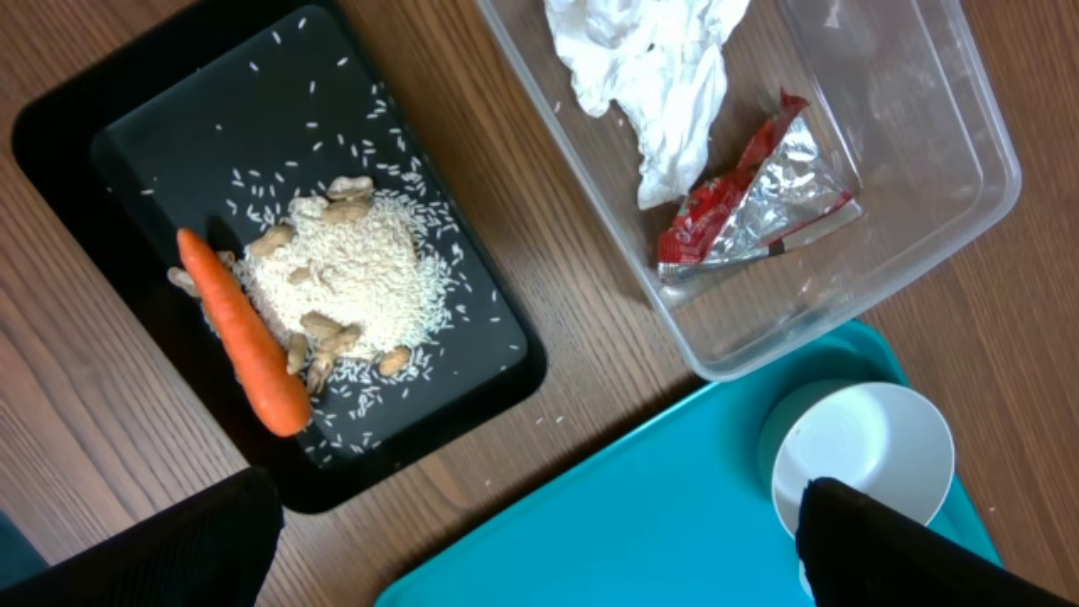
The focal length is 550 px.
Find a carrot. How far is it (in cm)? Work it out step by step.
Location: (275, 388)
Edge pixels: (198, 237), (296, 432)
Apparent span = sqrt((296 - 198)**2 + (432 - 237)**2) = 218 px
Actual span ~ 12.7 cm
Depth = focal length * actual span / apparent span = 550 * 12.7 / 218 = 32.0 cm
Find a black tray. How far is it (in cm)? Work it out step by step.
Location: (193, 108)
Edge pixels: (148, 34), (406, 463)
Apparent span = sqrt((406 - 148)**2 + (463 - 34)**2) = 501 px
Actual span ~ 27.5 cm
Depth = focal length * actual span / apparent span = 550 * 27.5 / 501 = 30.2 cm
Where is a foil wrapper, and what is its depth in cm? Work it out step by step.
Location: (766, 209)
Edge pixels: (661, 237), (822, 155)
Apparent span = sqrt((822 - 661)**2 + (237 - 155)**2) = 181 px
Actual span ~ 10.7 cm
Depth = focal length * actual span / apparent span = 550 * 10.7 / 181 = 32.5 cm
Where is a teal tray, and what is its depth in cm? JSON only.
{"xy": [649, 530], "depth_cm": 39.0}
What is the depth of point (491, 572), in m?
0.387
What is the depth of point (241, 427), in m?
0.327
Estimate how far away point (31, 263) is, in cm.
32.7
